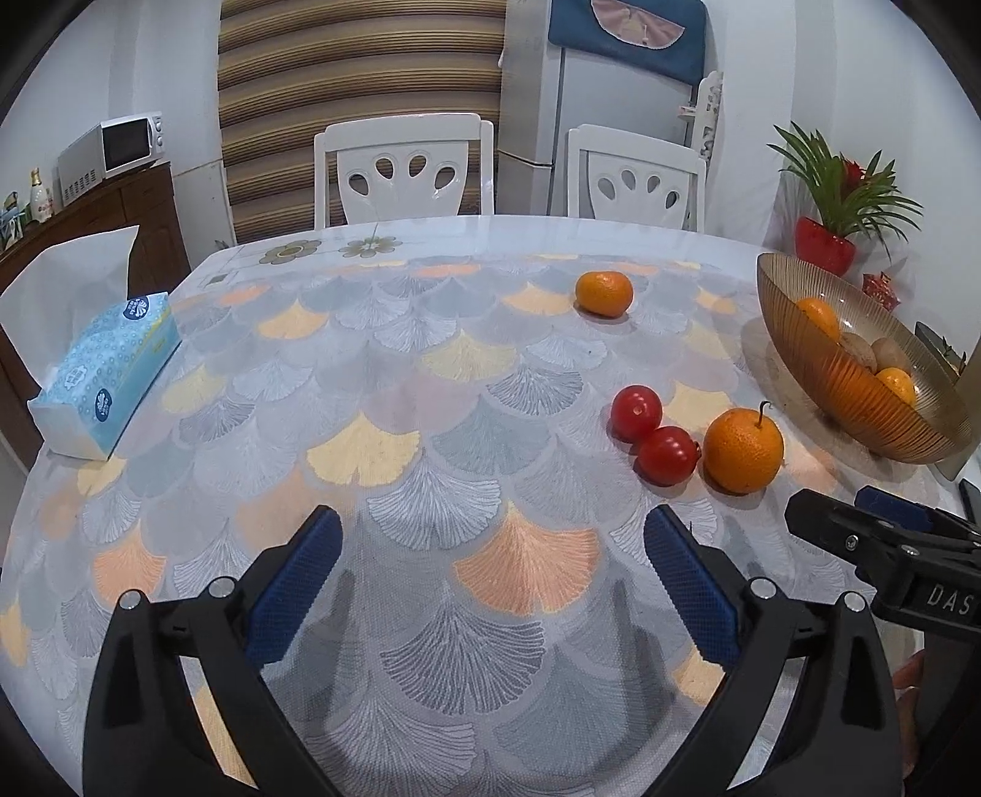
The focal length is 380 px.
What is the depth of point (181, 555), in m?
0.119
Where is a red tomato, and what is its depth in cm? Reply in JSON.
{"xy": [635, 413], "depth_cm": 17.5}
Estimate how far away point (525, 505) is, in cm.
15.9
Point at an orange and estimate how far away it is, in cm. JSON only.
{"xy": [744, 444], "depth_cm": 15.0}
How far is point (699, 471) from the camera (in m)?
0.175
